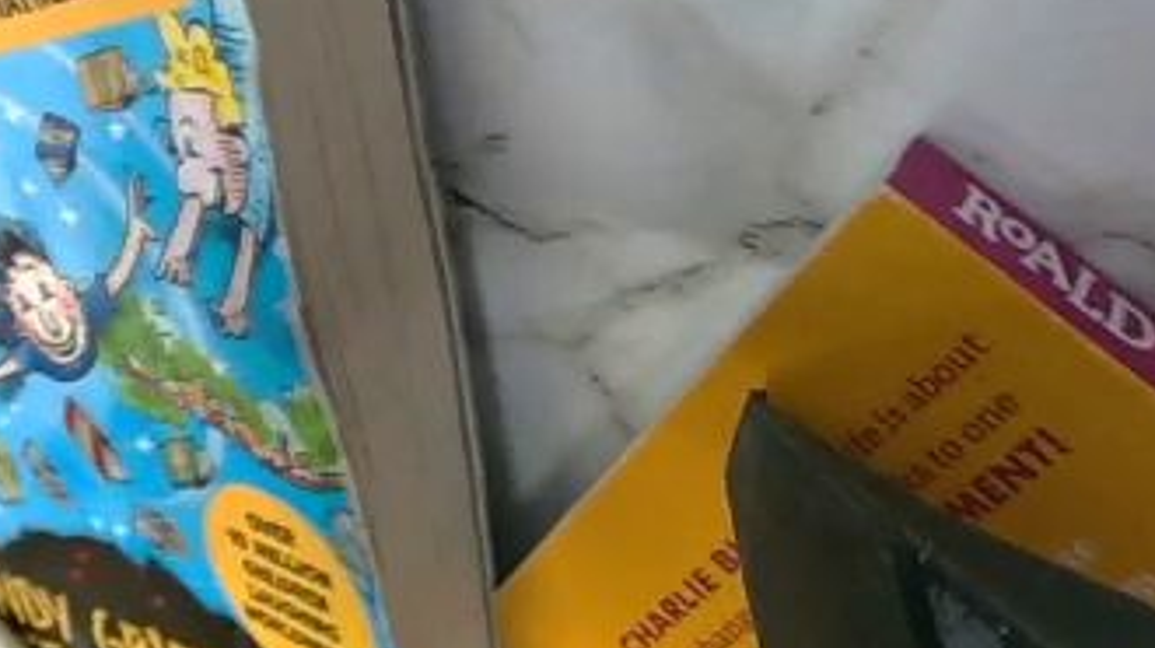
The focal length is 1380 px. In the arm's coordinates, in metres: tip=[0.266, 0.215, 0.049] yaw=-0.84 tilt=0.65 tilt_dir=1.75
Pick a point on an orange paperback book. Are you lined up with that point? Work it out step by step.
Orange paperback book: at (950, 345)
Going straight down, the gripper lands at: (450, 355)
Gap right in the picture ≈ 0.054 m
Gap up in the picture ≈ 0.019 m
Picture right, in the arm's axes = (cos(yaw), sin(yaw)) = (cos(-0.84), sin(-0.84)) = (0.667, -0.745)
Picture up, in the arm's axes = (-sin(yaw), cos(yaw)) = (0.745, 0.667)
Move = gap right × picture right + gap up × picture up = 0.054 × (0.667, -0.745) + 0.019 × (0.745, 0.667) = (0.050, -0.028) m
Target = tip + move = (0.266, 0.215) + (0.050, -0.028) = (0.316, 0.187) m
Distance to move = √(0.050² + (-0.028)²) = 0.057 m
Lined up (within 0.02 m)? 0.057 ≥ 0.02, so no
